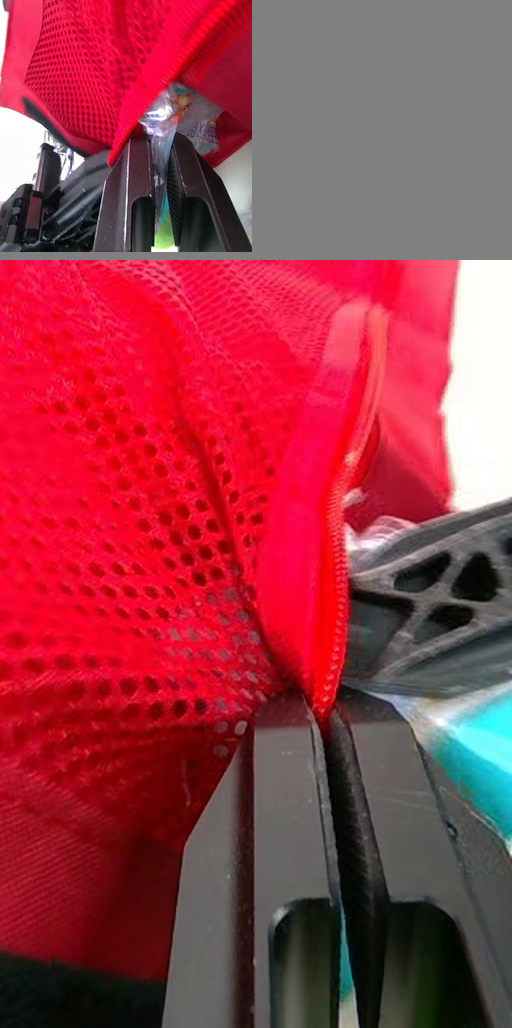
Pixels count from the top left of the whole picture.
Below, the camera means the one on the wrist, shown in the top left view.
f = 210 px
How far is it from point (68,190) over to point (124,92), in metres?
Around 0.065 m
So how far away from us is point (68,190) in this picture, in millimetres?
Around 115 mm
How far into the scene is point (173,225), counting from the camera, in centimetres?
Around 7.1 cm
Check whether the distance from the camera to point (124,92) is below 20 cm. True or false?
True
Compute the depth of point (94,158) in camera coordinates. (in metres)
Around 0.115 m
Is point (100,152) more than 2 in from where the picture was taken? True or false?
True
